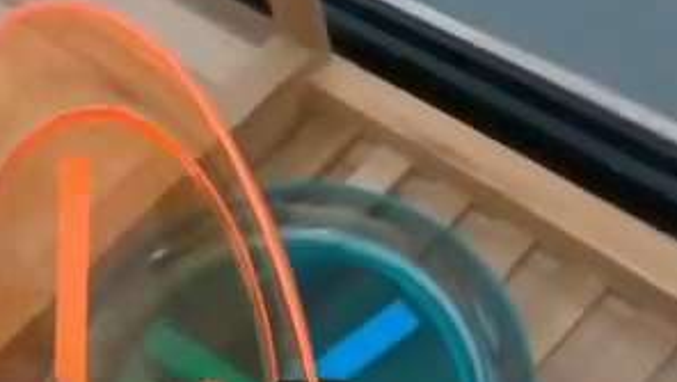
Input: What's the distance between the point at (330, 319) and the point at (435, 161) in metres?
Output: That's roughly 0.068 m.
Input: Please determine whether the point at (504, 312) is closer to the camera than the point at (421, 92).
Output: yes
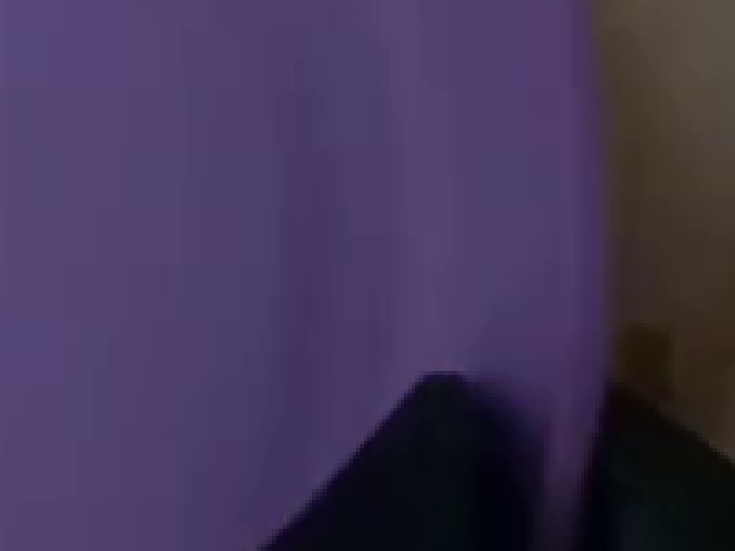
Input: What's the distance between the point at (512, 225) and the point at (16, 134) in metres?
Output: That's roughly 0.054 m.
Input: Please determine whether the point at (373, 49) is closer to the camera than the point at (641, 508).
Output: no
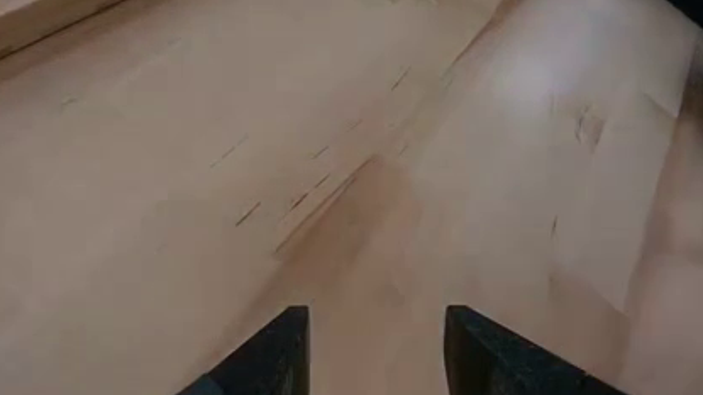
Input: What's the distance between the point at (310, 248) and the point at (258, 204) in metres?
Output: That's roughly 0.025 m.
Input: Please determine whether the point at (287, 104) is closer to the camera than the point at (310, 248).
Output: no
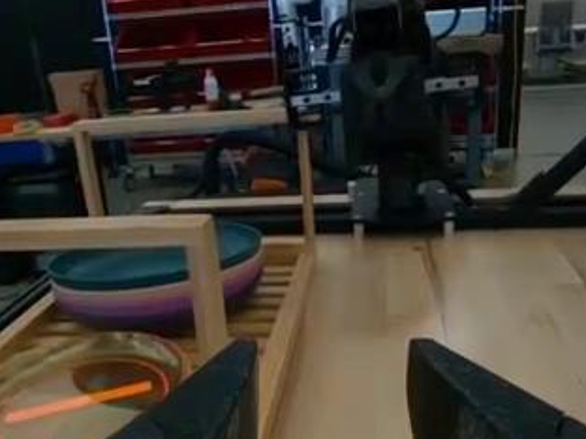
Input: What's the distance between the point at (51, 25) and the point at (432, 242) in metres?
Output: That's roughly 4.435 m.
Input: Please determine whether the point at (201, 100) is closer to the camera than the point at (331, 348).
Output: no
